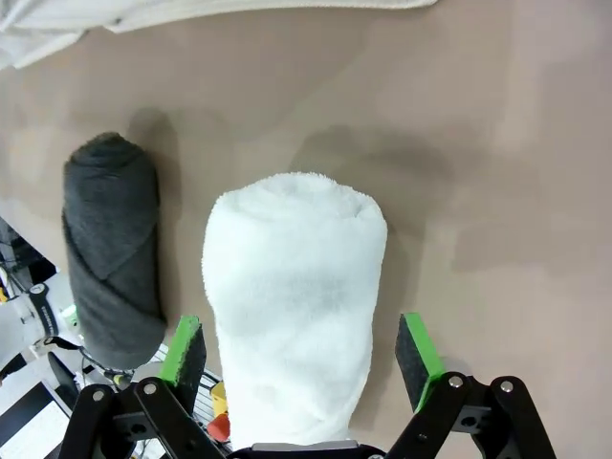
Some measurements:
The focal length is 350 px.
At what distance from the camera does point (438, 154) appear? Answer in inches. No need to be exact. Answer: Close to 6 inches.
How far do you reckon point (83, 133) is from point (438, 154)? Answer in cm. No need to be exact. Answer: Roughly 33 centimetres.
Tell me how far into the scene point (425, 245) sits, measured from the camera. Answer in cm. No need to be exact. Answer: 18 centimetres, roughly.
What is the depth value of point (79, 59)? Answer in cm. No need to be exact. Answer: 27 centimetres.
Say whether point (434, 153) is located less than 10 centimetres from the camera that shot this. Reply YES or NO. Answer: NO
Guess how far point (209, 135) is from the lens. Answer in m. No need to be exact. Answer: Somewhere near 0.22 metres.
